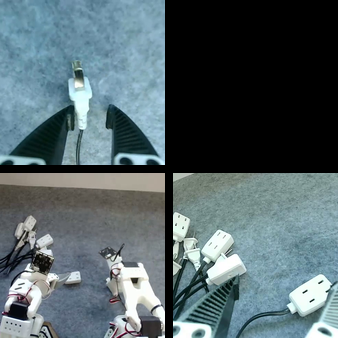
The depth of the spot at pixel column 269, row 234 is 11.3 inches.
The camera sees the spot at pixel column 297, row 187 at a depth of 13.2 inches.
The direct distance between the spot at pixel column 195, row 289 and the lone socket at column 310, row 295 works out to 6.4 inches.
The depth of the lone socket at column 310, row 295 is 7.4 inches.
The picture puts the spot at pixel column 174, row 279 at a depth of 10.3 inches.
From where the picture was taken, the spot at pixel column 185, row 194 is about 14.8 inches away.
